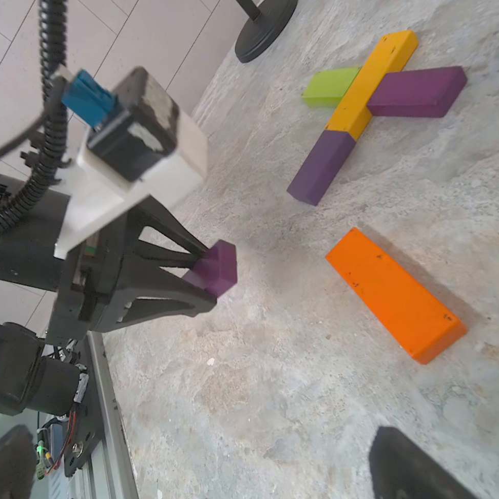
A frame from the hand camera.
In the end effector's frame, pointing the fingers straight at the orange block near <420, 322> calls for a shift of 11.6 centimetres to the right and 3.0 centimetres down.
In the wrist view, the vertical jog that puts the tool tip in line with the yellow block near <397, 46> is 9.6 centimetres up.
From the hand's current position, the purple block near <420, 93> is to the right.
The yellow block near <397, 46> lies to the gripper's right.
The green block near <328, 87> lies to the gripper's right.
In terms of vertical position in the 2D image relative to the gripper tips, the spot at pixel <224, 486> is further down.
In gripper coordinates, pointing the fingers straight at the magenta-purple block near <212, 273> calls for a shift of 0.6 centimetres to the right and 4.4 centimetres down.
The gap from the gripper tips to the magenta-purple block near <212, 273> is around 16.2 centimetres.
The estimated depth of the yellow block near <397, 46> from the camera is 28.9 centimetres.
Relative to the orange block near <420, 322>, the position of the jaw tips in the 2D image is lower.
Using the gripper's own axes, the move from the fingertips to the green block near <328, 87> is 12.1 centimetres to the right, 6.4 centimetres up and 30.6 centimetres forward.
